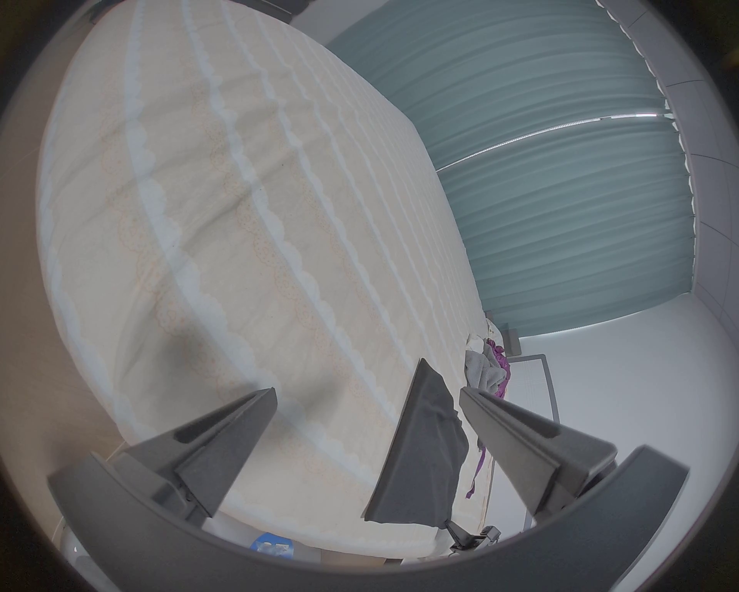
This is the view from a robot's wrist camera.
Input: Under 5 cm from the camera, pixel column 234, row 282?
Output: nope
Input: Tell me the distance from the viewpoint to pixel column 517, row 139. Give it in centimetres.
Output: Roughly 96.3 cm.
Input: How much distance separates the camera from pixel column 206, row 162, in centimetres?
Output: Pixel column 206, row 162 sits about 10.1 cm away.
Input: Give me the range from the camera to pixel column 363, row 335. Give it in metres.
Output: Maybe 0.206 m.
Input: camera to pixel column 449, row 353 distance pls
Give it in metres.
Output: Roughly 0.445 m.
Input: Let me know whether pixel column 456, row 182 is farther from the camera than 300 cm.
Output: nope
